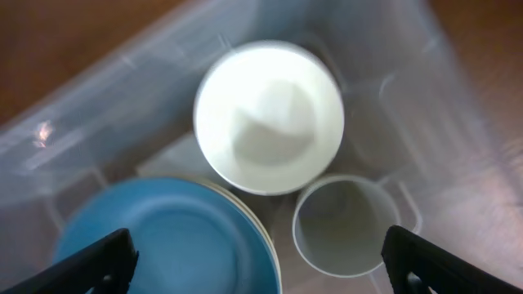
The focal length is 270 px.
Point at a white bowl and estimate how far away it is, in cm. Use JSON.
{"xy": [270, 107], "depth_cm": 24.7}
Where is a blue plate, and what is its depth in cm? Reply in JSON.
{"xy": [202, 246], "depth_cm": 27.0}
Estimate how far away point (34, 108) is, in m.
0.298
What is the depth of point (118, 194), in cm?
23.1
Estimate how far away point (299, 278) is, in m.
0.291
